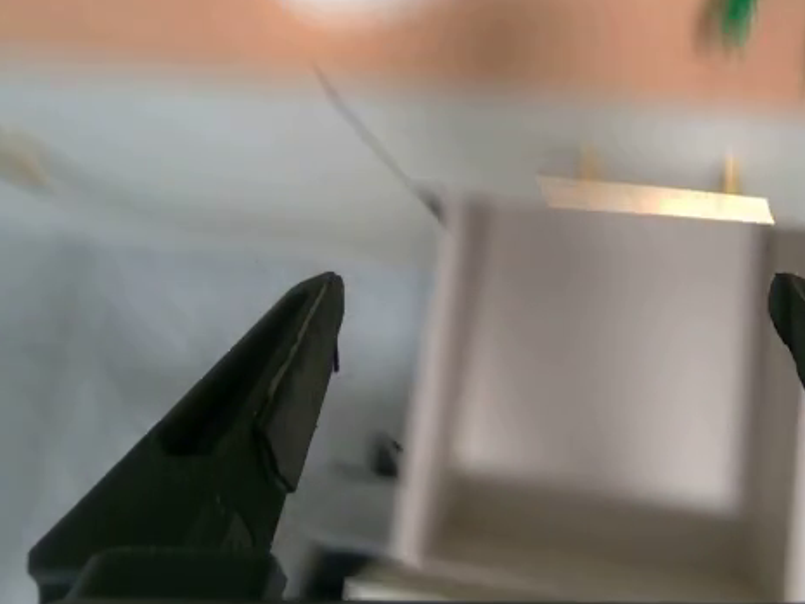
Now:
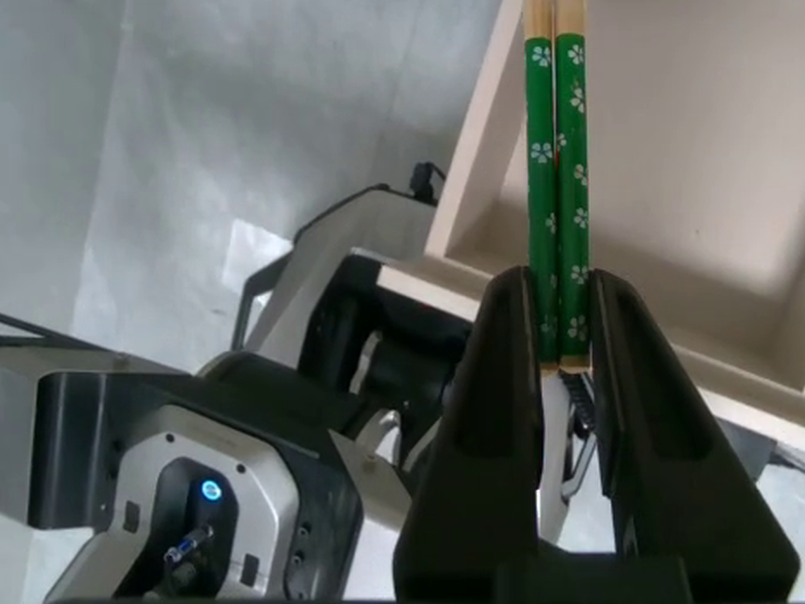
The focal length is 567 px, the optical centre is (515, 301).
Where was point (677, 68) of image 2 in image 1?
[590, 329]
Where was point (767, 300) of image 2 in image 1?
[729, 521]
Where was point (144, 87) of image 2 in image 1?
[93, 406]
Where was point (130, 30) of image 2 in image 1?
[81, 356]
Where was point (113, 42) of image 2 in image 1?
[63, 371]
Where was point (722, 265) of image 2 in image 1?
[678, 494]
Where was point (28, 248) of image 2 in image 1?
out of view
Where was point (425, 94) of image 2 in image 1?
[370, 364]
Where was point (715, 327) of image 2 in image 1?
[690, 557]
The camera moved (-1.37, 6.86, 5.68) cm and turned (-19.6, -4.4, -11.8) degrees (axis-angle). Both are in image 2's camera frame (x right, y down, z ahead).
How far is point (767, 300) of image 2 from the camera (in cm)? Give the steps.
Match in image 1: (729, 521)
Lens distortion: small
Corrected for the turn = (729, 521) rotated by (19.6, 4.4, 11.8) degrees = (732, 362)
Shift in y = 362 - 300 = 62 px
Pixels from centre = 362 - 301 = 61 px
Depth = (focal length · move down - pixels from centre · move ahead) / shift = (567 · 6.86 - 61 · 5.68) / 62 = (3889.62 - 346.48) / 62 = 3543.14 / 62 = 57.1 cm
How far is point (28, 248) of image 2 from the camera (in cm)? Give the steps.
Match in image 1: out of view, so can't triangulate
Estimated depth ≈ 105.9 cm
